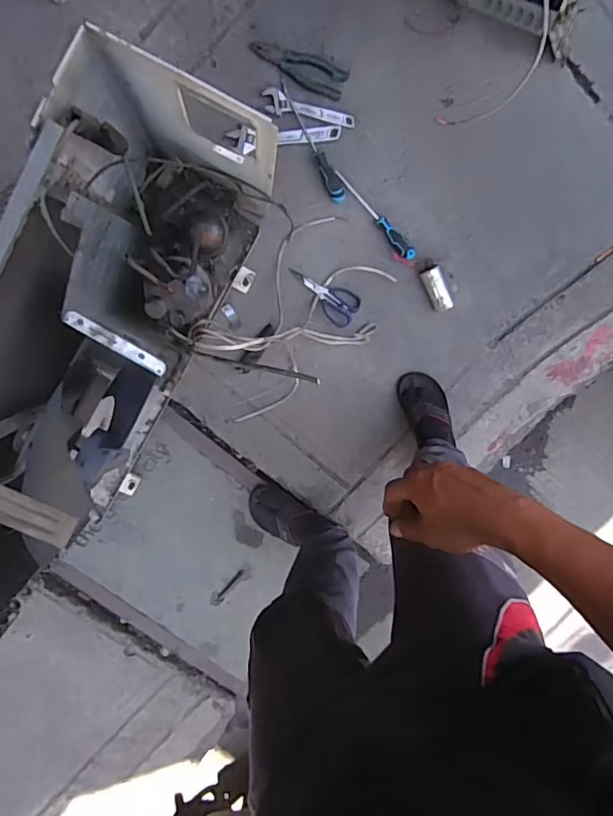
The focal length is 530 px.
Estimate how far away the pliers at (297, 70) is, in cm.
107.0
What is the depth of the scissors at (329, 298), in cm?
117.5
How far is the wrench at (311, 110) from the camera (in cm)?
109.8
